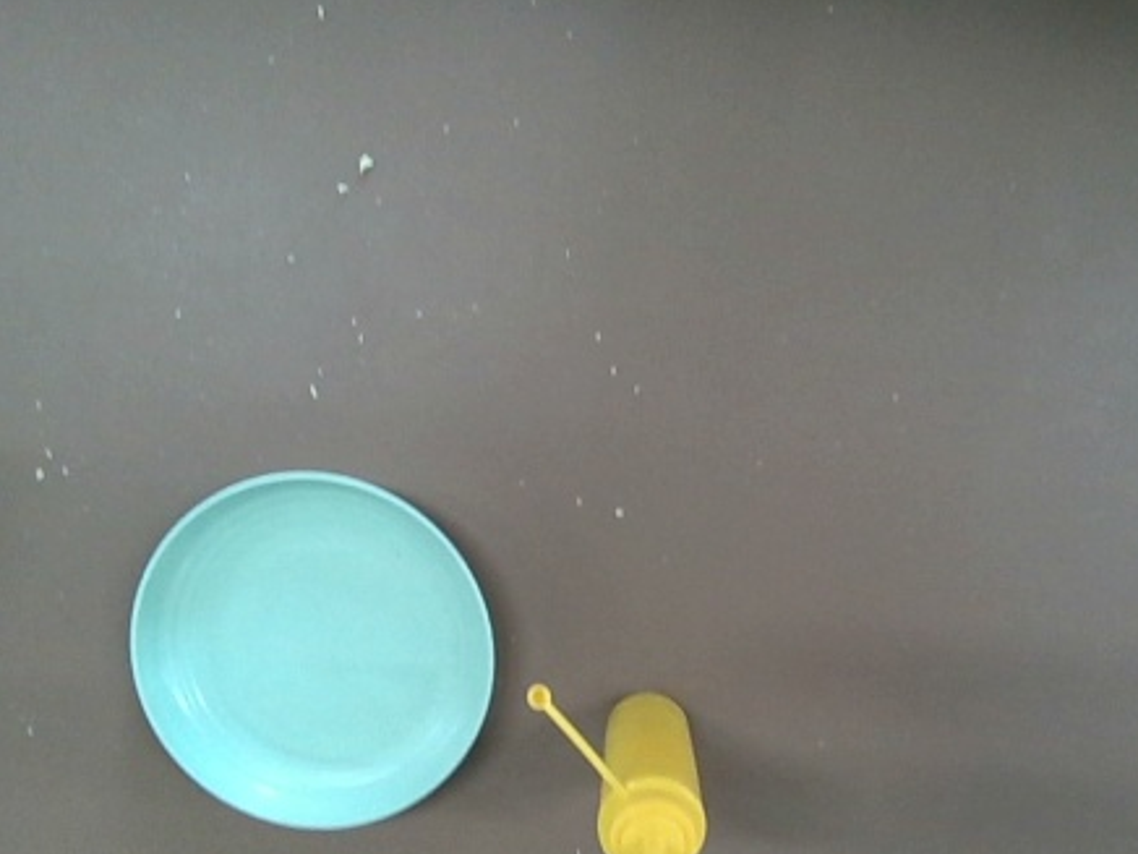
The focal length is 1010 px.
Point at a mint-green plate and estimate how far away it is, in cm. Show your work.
Pixel: (314, 654)
Endpoints: (131, 651), (492, 651)
Span in pixels = 492 - 131 = 361 px
Physical span: about 19.8 cm
Depth = focal length * physical span / span in pixels = 1010 * 19.8 / 361 = 55.4 cm
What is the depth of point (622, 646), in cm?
57.5
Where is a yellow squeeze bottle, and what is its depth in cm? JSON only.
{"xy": [651, 823], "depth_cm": 43.1}
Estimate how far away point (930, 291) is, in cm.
54.4
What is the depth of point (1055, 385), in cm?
55.2
